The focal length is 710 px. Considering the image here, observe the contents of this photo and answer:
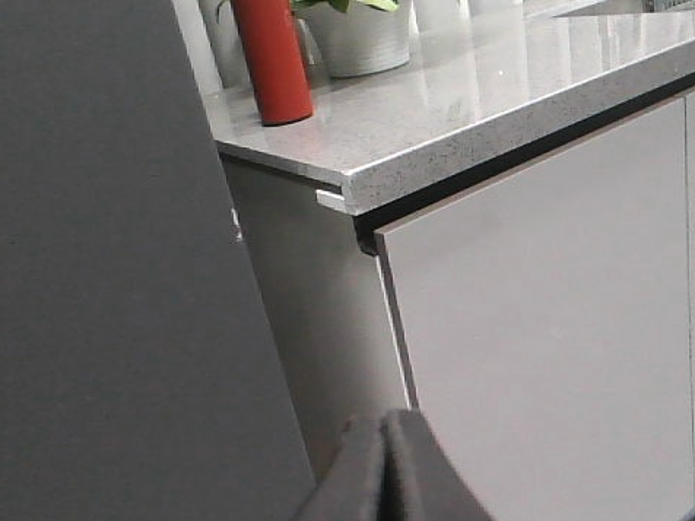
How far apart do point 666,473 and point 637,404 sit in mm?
163

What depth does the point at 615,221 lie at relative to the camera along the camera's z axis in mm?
889

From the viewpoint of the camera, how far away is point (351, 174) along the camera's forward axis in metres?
0.656

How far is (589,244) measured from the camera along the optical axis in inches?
34.30

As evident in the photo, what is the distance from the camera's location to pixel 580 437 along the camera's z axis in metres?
0.950

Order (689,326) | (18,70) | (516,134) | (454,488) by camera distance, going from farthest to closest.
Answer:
(689,326) > (516,134) > (18,70) > (454,488)

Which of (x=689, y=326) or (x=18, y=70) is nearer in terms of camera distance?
(x=18, y=70)

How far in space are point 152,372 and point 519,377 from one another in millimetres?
496

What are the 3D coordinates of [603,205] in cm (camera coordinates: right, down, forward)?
(31.7, -6.9, 87.0)

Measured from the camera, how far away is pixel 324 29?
115.6 cm

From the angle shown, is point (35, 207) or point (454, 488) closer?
point (454, 488)

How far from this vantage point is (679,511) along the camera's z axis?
1131 millimetres

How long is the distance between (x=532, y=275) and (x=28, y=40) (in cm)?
58.7

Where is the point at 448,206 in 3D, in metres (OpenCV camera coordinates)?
(0.104, -0.055, 0.727)

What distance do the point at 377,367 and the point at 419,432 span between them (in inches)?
27.68

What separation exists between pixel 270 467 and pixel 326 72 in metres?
0.823

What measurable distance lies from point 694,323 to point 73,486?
89.3cm

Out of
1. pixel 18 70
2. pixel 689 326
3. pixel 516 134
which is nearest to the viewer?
pixel 18 70

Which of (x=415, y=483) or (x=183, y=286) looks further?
(x=183, y=286)

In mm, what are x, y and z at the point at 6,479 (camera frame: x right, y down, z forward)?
(-213, 137, 463)

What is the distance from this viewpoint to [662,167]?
2.994 feet

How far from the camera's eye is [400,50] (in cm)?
118.1

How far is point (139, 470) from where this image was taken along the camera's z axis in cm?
51.1
